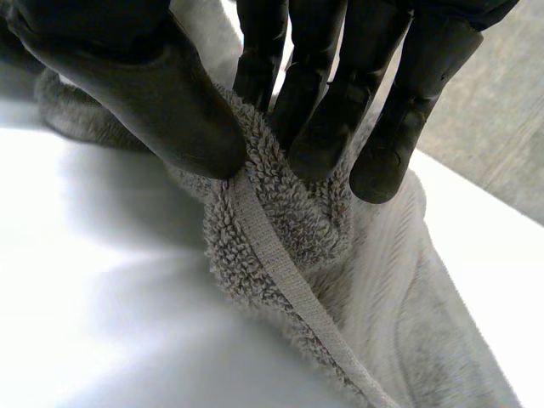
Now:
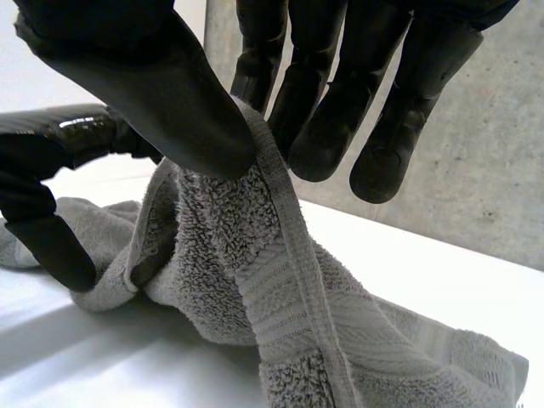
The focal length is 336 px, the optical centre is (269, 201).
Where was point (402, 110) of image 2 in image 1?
on the gripper
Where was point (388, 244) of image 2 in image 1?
[502, 220]
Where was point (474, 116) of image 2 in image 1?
out of view
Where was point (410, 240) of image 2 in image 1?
[528, 225]
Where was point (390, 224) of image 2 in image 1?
[503, 200]
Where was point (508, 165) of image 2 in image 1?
out of view
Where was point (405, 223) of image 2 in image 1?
[526, 204]
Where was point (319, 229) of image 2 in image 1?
[419, 174]
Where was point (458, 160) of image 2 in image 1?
out of view
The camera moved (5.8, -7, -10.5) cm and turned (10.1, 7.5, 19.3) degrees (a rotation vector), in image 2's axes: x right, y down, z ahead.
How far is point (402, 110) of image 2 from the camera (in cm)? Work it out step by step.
Match in image 1: it moves with the camera, so can't triangulate
Depth ≈ 11.4 cm
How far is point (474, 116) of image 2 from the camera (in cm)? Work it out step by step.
Match in image 1: out of view, so can't triangulate
Depth ≈ 60.8 cm
